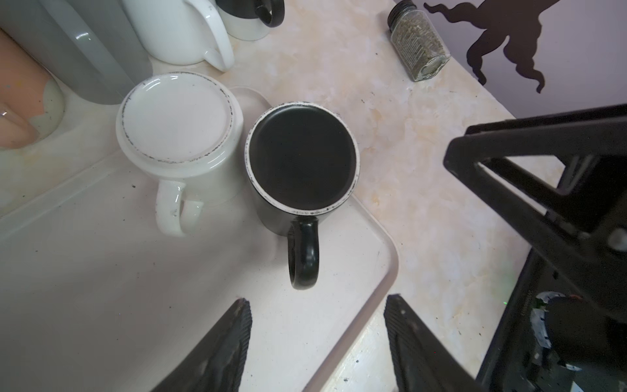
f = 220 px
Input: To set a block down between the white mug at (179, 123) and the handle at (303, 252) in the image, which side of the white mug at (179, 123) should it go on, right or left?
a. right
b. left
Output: a
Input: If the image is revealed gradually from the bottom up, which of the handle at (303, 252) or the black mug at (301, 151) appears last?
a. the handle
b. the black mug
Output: b
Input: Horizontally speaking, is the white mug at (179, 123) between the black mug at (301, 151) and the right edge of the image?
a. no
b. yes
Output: a
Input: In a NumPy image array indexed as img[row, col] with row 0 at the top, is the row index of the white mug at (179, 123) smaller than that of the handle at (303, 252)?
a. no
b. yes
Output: b
